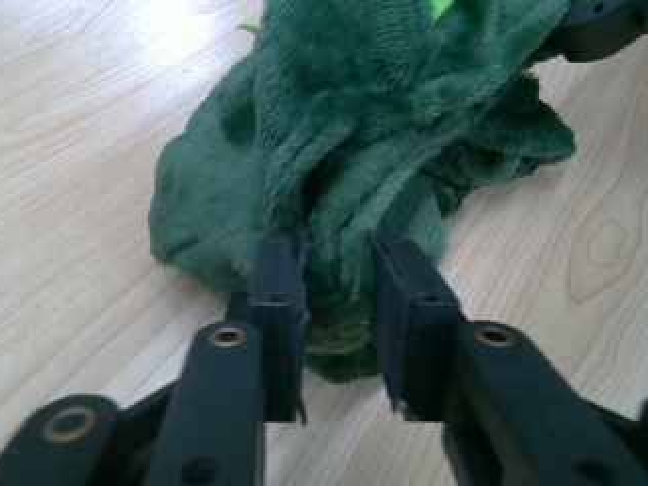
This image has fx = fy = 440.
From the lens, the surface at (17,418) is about 13 cm away.
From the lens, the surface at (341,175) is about 10 cm away.
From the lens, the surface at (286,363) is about 8 cm away.
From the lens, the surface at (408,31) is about 10 cm away.
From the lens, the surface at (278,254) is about 9 cm away.
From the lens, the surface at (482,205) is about 19 cm away.
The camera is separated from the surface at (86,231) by 17 cm.
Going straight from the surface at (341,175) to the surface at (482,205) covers 11 cm.
